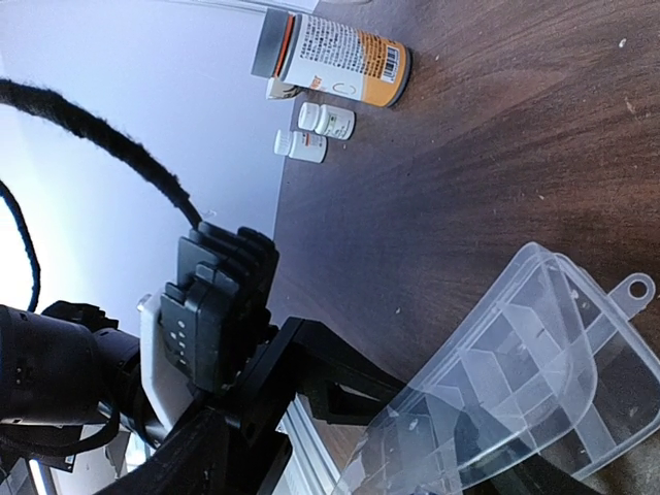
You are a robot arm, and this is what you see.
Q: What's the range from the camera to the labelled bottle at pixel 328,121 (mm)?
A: 315 millimetres.
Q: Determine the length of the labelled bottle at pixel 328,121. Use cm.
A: 5.4 centimetres.
